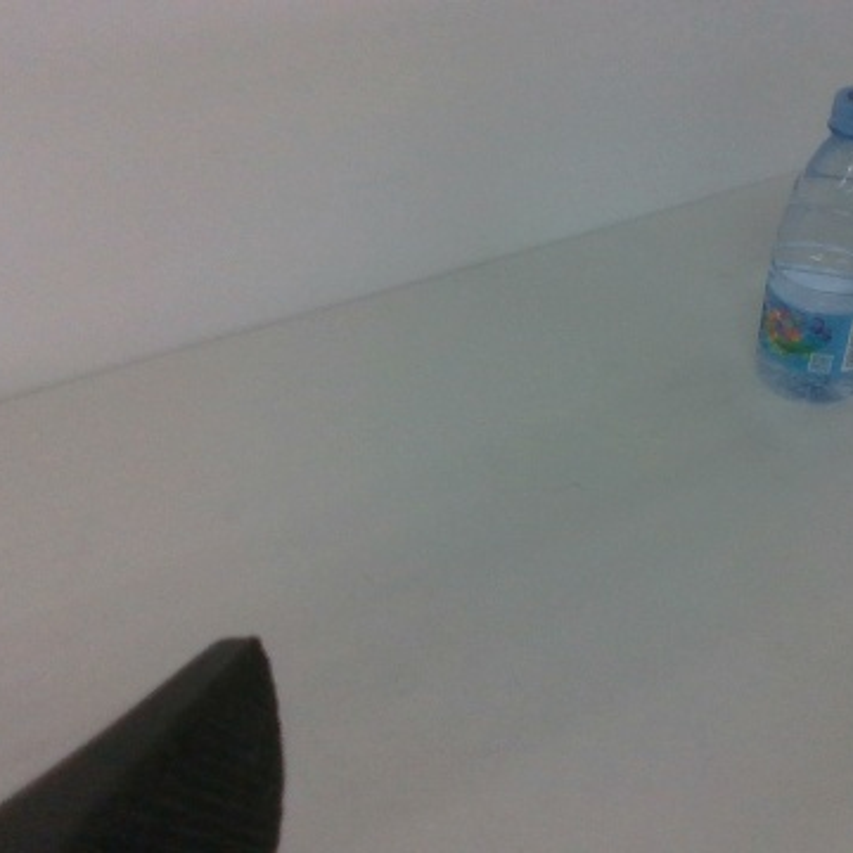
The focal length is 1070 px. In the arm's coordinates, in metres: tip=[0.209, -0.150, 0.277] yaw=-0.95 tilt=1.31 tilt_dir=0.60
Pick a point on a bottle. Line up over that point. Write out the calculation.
Bottle: at (837, 249)
Spot straight below the gripper: below the image
Gap right in the image ≈ 0.135 m
Gap up in the image ≈ 0.402 m
Image right, in the arm's axes = (cos(yaw), sin(yaw)) = (cos(-0.95), sin(-0.95)) = (0.582, -0.813)
Image up, in the arm's axes = (-sin(yaw), cos(yaw)) = (0.813, 0.582)
Move = gap right × image right + gap up × image up = 0.135 × (0.582, -0.813) + 0.402 × (0.813, 0.582) = (0.405, 0.124) m
Target = tip + move = (0.209, -0.150) + (0.405, 0.124) = (0.614, -0.026) m
Length of the move = √(0.405² + 0.124²) = 0.424 m
Lined up before the move (within 0.02 m)? 0.424 ≥ 0.02, so no
